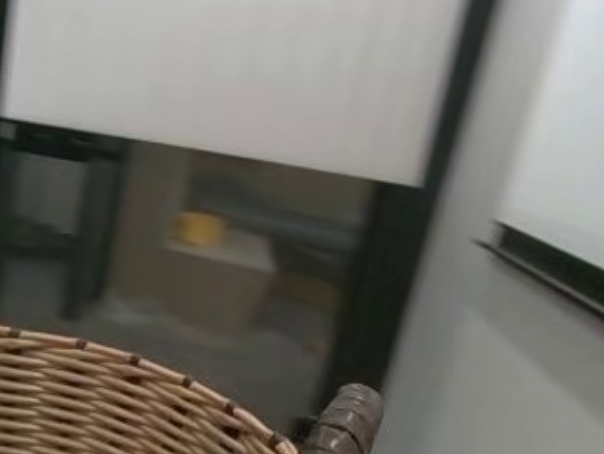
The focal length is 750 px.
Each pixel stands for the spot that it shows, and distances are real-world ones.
Going straight from the point at (38,451) to the point at (132,371) covers 7.7 centimetres.
The distance between the lens and the point at (52,422) is 42.6 centimetres.
The camera is separated from the point at (132,371) by 42.5 centimetres.
